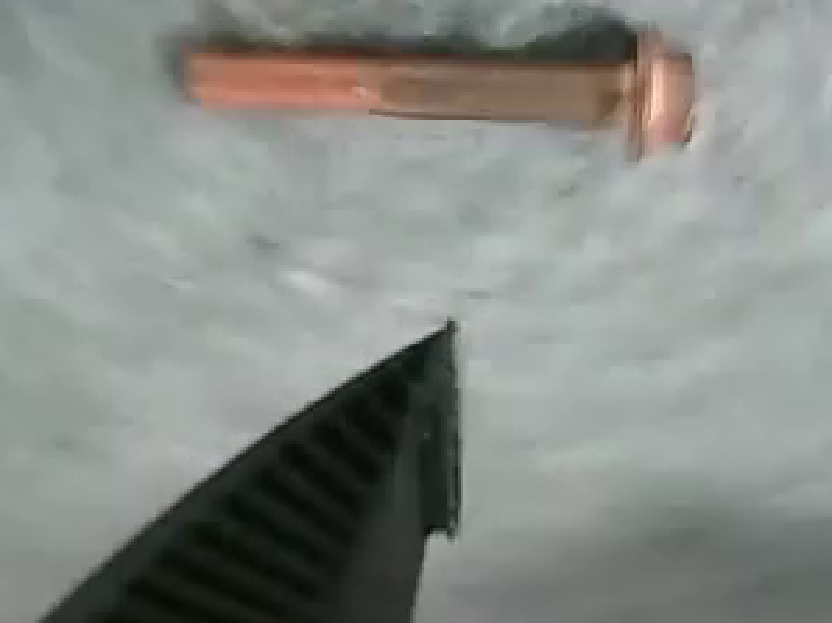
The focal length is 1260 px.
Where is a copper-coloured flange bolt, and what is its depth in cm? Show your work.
Position in the image: (643, 96)
Endpoints: (251, 109), (694, 92)
Span in pixels = √((694 − 251)² + (109 − 92)²) = 443 px
True span ≈ 6.7 cm
Depth = focal length × true span / span in pixels = 1260 × 6.7 / 443 = 19.1 cm
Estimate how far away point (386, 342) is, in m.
0.212
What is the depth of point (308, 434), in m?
0.112
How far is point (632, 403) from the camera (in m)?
0.224
